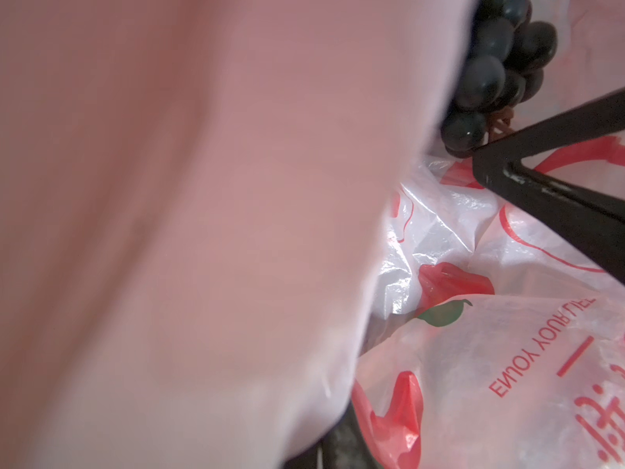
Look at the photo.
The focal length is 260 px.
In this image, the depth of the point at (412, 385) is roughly 136 mm.
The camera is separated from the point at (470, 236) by 165 mm.
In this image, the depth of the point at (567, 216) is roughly 85 mm.
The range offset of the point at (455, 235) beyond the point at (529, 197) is 66 mm.
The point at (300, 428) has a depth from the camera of 75 mm.
